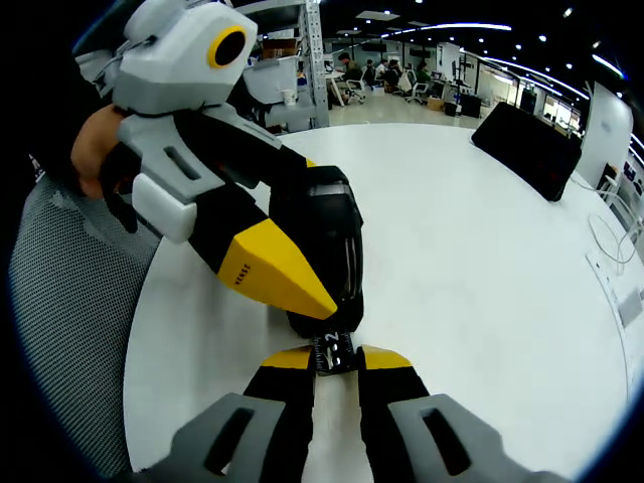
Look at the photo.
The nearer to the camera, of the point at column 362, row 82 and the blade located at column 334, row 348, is the blade located at column 334, row 348.
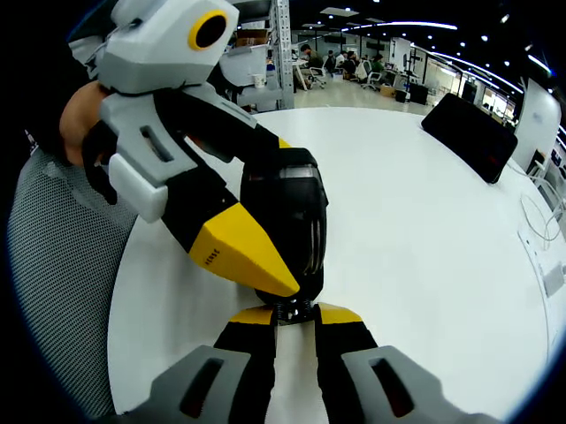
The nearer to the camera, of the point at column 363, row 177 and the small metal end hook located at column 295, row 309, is the small metal end hook located at column 295, row 309.
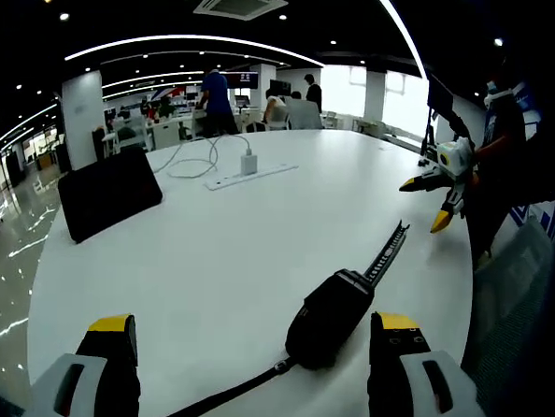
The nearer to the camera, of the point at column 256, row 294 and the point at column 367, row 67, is the point at column 256, row 294.
